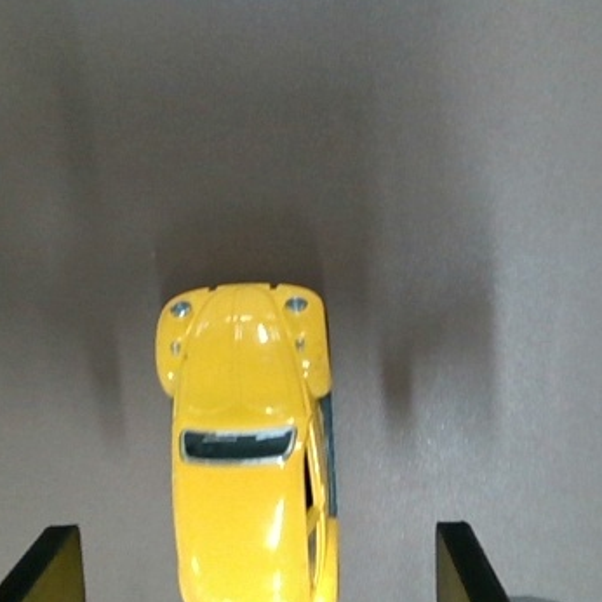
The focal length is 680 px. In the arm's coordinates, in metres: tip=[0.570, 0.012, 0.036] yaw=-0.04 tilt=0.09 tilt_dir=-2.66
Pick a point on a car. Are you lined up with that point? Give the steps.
Car: at (249, 467)
Going straight down, the gripper lands at: (261, 538)
Error right in the image ≈ 0.000 m
Error up in the image ≈ 0.025 m
Image right, in the arm's axes = (cos(yaw), sin(yaw)) = (cos(-0.04), sin(-0.04)) = (0.999, -0.040)
Image up, in the arm's axes = (-sin(yaw), cos(yaw)) = (0.040, 0.999)
Move = error right × image right + error up × image up = 0.000 × (0.999, -0.040) + 0.025 × (0.040, 0.999) = (0.001, 0.025) m
Goal = tip + move = (0.570, 0.012) + (0.001, 0.025) = (0.571, 0.037) m
Length of the move = √(0.001² + 0.025²) = 0.025 m
Lined up (within 0.02 m)? 0.025 ≥ 0.02, so no
